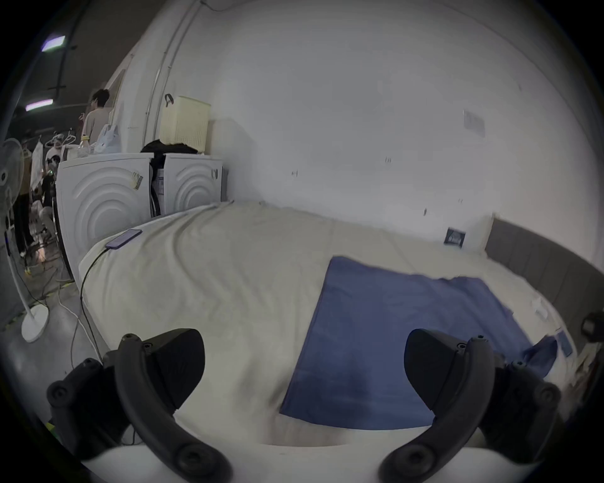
Is it the case that the spot at (286, 292) lies farther from the camera than the spot at (295, 195)?
No.

So how far away from us is the spot at (437, 185) in this picture? Answer in a sentence.
The spot at (437, 185) appears at a camera distance of 97.1 cm.

In the actual world, the spot at (437, 185) is how far from the spot at (290, 219)? Answer in a sentence.
The real-world distance between the spot at (437, 185) and the spot at (290, 219) is approximately 103.4 cm.

Not the pixel distance, the real one: how far is the spot at (295, 260) from the spot at (369, 258)? Answer in a sentence.
As the crow flies, the spot at (295, 260) to the spot at (369, 258) is 26.5 cm.

